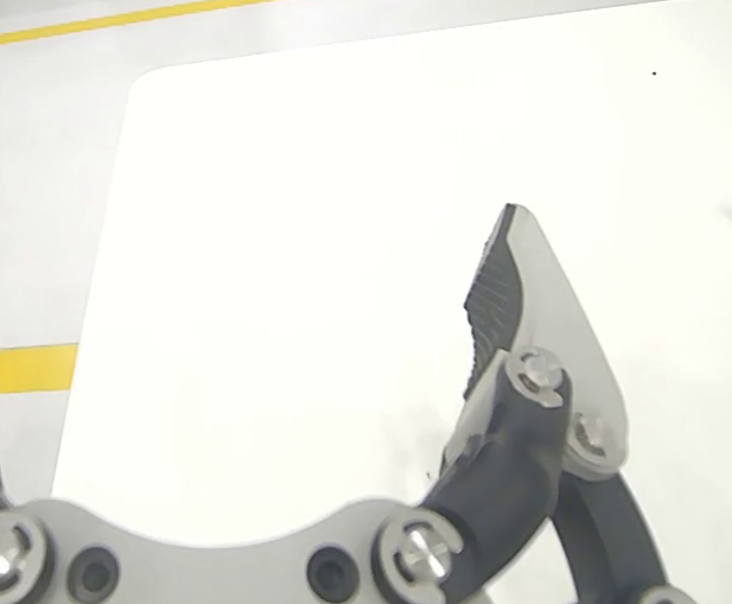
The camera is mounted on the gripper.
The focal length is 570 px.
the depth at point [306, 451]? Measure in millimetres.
295
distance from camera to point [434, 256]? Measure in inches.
14.0
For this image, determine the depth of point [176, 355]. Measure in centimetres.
31.7
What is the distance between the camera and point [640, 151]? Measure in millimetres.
404
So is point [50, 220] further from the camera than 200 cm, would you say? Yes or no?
no
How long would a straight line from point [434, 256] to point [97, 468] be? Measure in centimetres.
21.9
